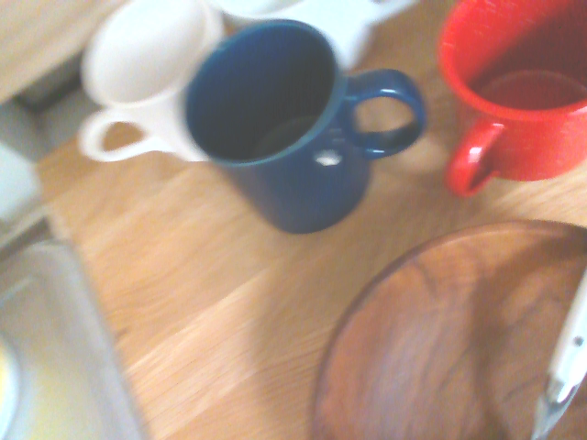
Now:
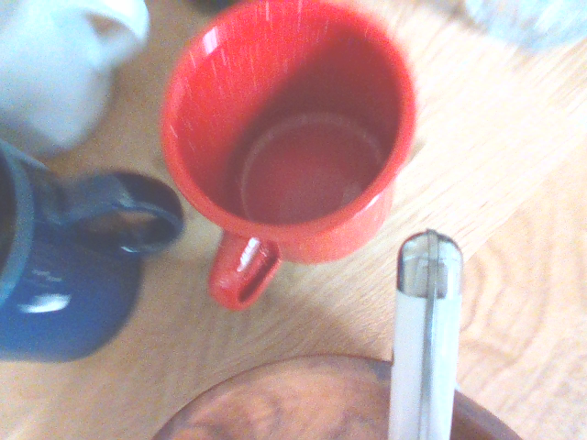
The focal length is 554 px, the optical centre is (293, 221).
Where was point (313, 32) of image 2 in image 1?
out of view
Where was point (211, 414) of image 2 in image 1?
[434, 260]
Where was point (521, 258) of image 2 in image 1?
out of view
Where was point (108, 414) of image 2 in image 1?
[329, 277]
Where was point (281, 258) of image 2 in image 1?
[494, 172]
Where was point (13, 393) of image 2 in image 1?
[257, 252]
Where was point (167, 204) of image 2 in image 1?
[420, 103]
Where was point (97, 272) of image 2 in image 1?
[354, 152]
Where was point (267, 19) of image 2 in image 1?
out of view
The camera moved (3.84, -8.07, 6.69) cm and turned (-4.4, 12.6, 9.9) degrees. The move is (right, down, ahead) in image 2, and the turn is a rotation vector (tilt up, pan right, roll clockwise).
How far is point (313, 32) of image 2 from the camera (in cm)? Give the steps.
In image 1: out of view, so can't triangulate
Estimated depth ≈ 21.0 cm
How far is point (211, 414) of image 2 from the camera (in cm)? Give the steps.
In image 1: (434, 260)
Lens distortion: small
With the camera's turn undone = (434, 260) rotated by (4.4, -12.6, -9.9) degrees = (310, 203)
Disparity in y = 203 − 414 = -211 px
Pixels from centre = 203 − 221 = -18 px
Depth = (focal length × move down − pixels from centre × move ahead) / disparity = (554 × (-8.07) − (-18) × 6.69) / (-211) = (-4470.78 − (-120.42)) / (-211) = -4350.36 / (-211) = 20.6 cm
